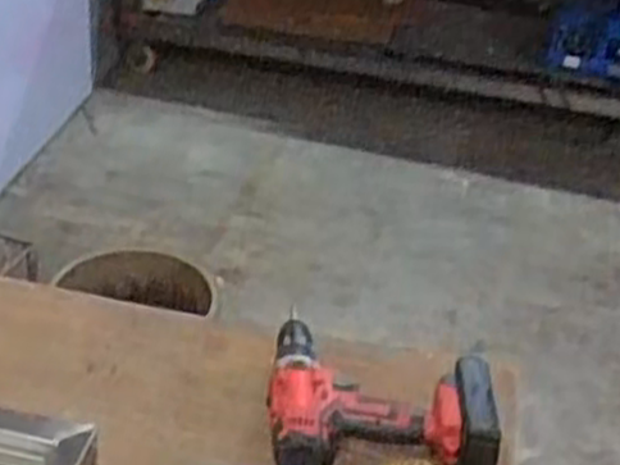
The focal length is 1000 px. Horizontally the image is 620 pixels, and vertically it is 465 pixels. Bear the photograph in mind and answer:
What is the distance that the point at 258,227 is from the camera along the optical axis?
2525mm

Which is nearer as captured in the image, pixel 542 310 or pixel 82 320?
pixel 82 320

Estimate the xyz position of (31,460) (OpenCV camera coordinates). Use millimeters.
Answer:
(-165, 135, 591)

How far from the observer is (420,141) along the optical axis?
2945 millimetres

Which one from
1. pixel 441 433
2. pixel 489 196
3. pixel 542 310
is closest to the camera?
pixel 441 433

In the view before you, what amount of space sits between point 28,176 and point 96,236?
248 mm

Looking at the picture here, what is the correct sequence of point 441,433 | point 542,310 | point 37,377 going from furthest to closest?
point 542,310 → point 37,377 → point 441,433

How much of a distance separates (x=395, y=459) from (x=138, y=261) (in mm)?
1083

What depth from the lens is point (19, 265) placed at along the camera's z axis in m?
1.602

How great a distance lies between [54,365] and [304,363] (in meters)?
0.260

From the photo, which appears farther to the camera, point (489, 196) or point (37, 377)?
point (489, 196)

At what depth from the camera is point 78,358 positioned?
3.368 ft

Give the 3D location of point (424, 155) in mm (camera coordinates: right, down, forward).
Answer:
(333, -225, 2930)

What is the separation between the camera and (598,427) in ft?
6.861

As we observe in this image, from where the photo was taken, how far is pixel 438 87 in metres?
2.915

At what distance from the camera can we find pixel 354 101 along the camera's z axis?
294.5cm

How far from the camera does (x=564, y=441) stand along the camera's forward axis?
202.5cm

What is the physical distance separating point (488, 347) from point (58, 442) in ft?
5.764

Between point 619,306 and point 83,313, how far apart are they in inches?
65.39

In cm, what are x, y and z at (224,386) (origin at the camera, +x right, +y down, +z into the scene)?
(-8.6, 15.4, 100.5)

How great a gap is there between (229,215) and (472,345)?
2.295 feet

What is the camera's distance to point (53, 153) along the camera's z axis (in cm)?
263.2

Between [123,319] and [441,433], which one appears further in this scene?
[123,319]
